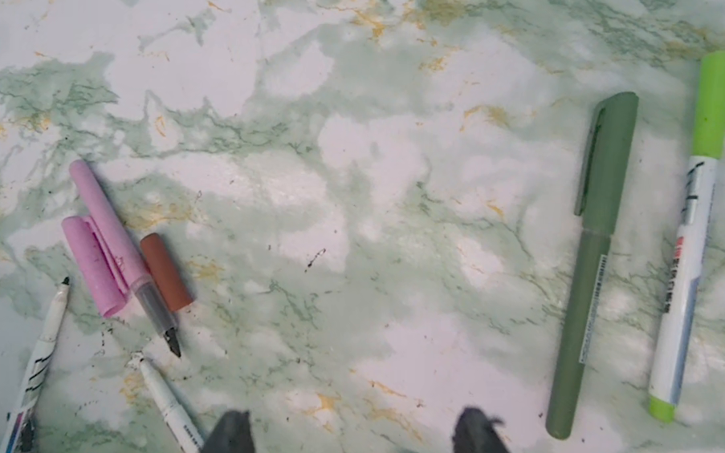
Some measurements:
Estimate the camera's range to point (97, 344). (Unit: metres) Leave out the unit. 0.304
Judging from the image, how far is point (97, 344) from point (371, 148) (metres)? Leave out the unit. 0.182
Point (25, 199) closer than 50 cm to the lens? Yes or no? yes
